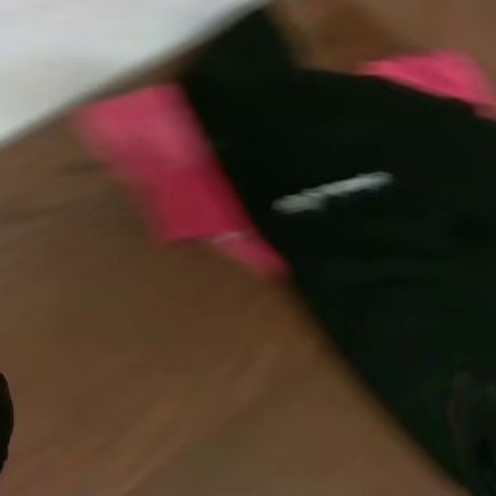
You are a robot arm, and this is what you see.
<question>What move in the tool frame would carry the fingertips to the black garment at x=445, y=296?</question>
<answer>183 mm to the right / 123 mm down / 252 mm forward</answer>
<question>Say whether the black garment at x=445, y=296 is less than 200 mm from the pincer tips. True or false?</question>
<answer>False</answer>
